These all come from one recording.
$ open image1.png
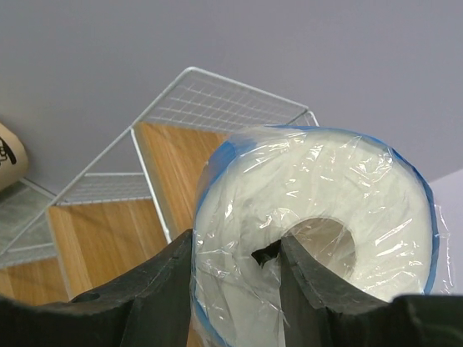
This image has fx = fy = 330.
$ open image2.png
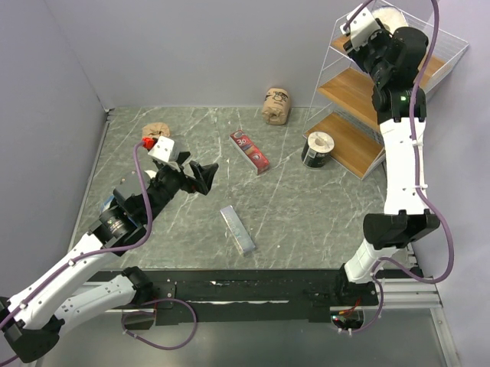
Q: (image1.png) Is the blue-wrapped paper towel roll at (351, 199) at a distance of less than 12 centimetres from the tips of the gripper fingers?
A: Yes
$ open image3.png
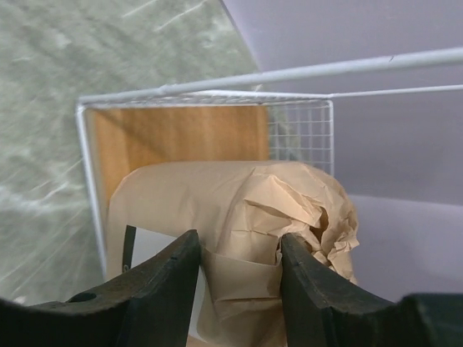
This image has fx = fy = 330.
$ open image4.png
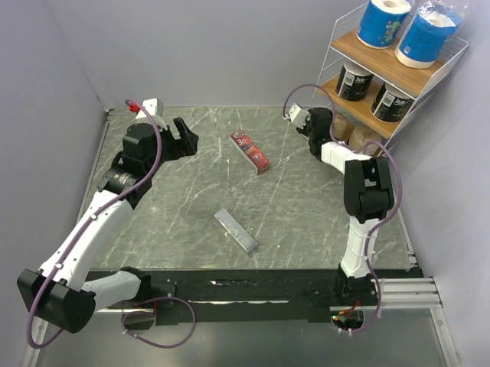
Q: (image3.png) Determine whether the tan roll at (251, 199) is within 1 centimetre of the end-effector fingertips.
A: No
